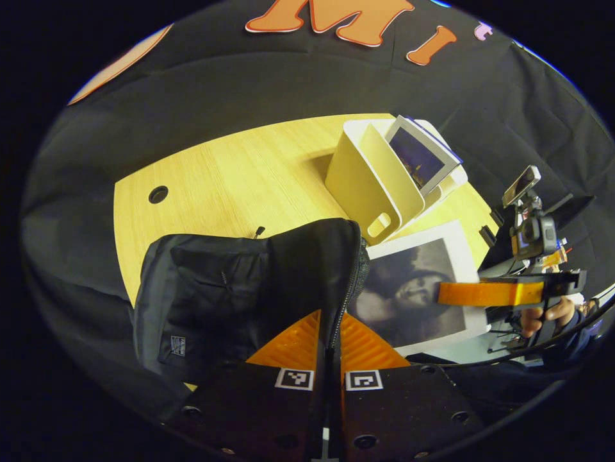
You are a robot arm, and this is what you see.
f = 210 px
How far away from the viewer does the spot at [339, 96] sit? Roughly is fine.
=> The depth is 22 inches.
i need the depth for the spot at [231, 257]
Roughly is fine.
=> The spot at [231, 257] sits about 13 inches away.
How far from the camera would you say the spot at [323, 162] is? Roughly is fine.
=> About 21 inches from the camera.
Estimate depth: the spot at [331, 207]. Roughly is fine.
=> 18 inches.
From the spot at [231, 257], how far is the spot at [339, 96]? Roughly is fine.
=> 26 inches or so.
